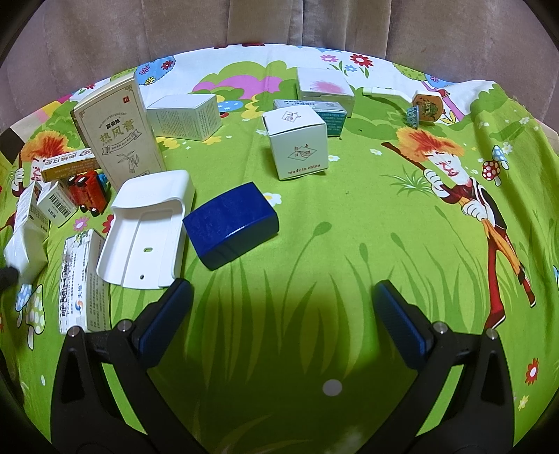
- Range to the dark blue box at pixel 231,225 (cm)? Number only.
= 11.0
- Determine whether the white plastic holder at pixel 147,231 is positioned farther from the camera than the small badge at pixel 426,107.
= nope
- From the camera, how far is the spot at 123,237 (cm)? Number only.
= 12.5
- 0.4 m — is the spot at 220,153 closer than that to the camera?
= yep
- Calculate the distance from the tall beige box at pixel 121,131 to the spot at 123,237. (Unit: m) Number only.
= 0.078
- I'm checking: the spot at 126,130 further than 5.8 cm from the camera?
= yep
